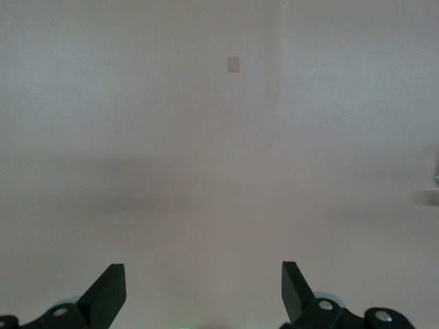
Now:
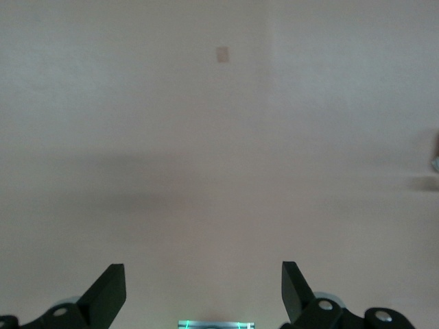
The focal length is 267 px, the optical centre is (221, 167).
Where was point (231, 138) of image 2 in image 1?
[239, 146]
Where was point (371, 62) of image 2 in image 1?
[379, 77]
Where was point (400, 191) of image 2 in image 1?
[404, 204]
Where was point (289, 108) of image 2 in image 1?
[298, 119]
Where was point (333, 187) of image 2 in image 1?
[338, 198]
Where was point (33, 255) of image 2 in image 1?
[35, 257]
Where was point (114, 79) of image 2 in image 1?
[125, 85]
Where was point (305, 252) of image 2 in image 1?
[309, 263]
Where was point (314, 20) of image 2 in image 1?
[324, 34]
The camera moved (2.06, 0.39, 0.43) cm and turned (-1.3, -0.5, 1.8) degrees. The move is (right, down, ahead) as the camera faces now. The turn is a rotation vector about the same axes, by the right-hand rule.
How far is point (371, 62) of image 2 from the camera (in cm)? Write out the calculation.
Same point in image 1: (379, 77)
Lens distortion: small
Corrected for the turn = (379, 77) rotated by (1.3, 0.5, -1.8) degrees = (380, 65)
Shift in x = 380 - 371 = 9 px, too small to triangulate
Estimated depth ~ 53.7 cm
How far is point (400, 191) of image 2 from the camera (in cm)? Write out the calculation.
Same point in image 1: (404, 204)
Lens distortion: small
Corrected for the turn = (404, 204) rotated by (1.3, 0.5, -1.8) degrees = (408, 192)
Shift in x = 408 - 400 = 8 px, too small to triangulate
Estimated depth ~ 59.4 cm
